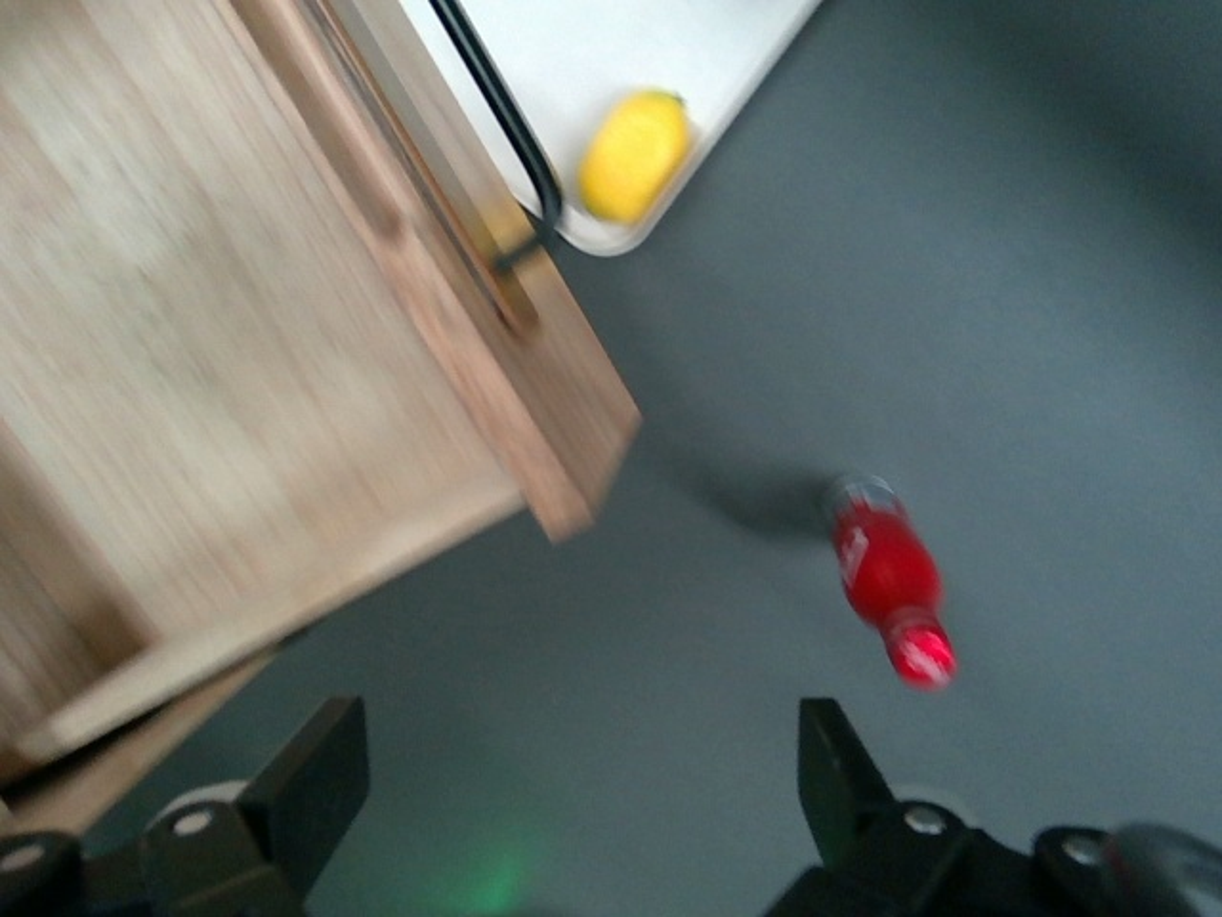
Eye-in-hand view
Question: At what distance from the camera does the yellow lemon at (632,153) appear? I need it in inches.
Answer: I'd estimate 16.6 inches.

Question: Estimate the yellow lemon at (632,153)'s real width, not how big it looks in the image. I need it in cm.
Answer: 5.2 centimeters wide.

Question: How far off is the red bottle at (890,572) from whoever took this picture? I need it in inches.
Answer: It's roughly 15.6 inches from the lens.

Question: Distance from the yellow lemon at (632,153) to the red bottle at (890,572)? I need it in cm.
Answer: About 27.5 centimeters.

